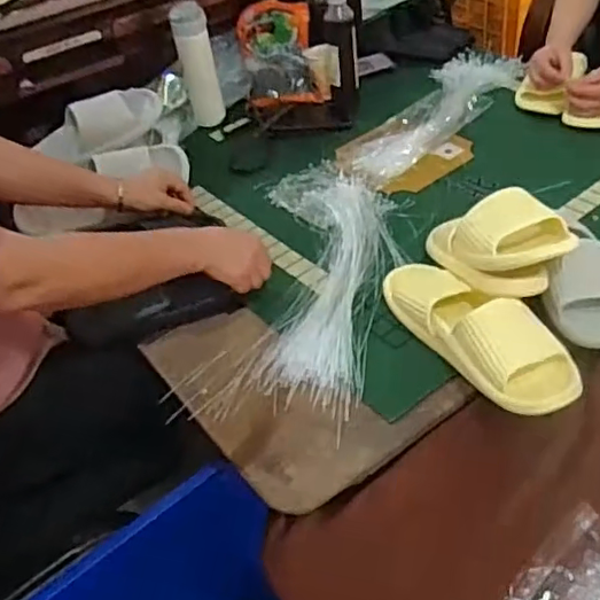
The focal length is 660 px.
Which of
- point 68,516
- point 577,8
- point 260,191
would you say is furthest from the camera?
point 577,8

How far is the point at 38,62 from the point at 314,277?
77.6cm

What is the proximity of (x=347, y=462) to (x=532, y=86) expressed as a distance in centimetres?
89.2

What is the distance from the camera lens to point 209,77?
1.370 metres

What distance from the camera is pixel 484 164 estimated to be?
3.863 feet

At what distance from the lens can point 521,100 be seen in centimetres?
128.6

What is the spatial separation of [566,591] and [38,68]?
1.279 meters

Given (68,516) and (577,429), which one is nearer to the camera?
(577,429)

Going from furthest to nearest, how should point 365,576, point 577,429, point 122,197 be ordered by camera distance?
point 122,197 → point 577,429 → point 365,576

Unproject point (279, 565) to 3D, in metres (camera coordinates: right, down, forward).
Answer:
(-0.019, 0.258, 0.649)

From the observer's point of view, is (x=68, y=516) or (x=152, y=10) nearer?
(x=68, y=516)

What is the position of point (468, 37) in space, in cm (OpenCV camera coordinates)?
(39.8, -62.0, 154.2)

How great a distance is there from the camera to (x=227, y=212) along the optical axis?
1.127 metres

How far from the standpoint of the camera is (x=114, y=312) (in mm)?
981

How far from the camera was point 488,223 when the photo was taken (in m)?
0.783

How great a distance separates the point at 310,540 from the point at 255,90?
1040 millimetres

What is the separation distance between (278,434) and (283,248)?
1.241 ft

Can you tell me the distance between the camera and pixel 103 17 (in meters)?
1.368

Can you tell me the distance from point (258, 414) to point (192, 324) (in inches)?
8.21

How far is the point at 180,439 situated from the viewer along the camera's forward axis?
1060 mm

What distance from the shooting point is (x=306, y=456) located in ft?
2.379

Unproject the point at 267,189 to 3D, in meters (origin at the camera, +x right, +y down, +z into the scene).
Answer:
(-0.056, -0.198, 1.200)

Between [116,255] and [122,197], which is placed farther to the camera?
[122,197]
